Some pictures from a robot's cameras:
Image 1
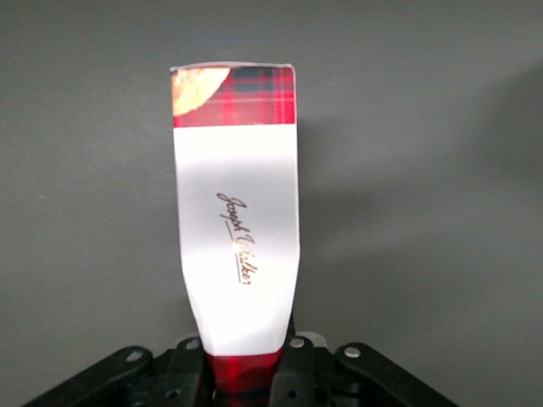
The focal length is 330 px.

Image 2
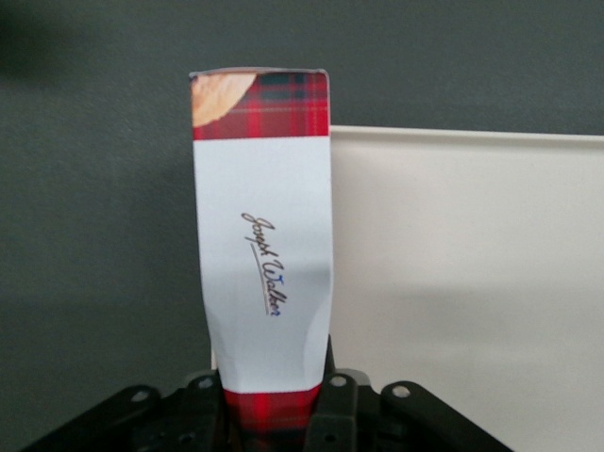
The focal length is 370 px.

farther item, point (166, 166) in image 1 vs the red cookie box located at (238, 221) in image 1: point (166, 166) in image 1
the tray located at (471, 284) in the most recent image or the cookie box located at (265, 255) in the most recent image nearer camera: cookie box
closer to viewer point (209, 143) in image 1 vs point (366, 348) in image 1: point (209, 143) in image 1
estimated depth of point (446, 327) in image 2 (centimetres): 22.1
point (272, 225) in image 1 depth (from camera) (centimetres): 9.2
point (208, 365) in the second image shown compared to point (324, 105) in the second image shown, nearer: point (324, 105) in the second image shown
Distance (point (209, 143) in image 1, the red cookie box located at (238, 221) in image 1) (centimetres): 2.2
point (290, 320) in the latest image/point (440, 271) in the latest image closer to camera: point (290, 320) in the latest image
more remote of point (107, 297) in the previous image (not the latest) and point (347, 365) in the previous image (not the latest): point (107, 297) in the previous image (not the latest)
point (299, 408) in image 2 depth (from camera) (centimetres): 10.5
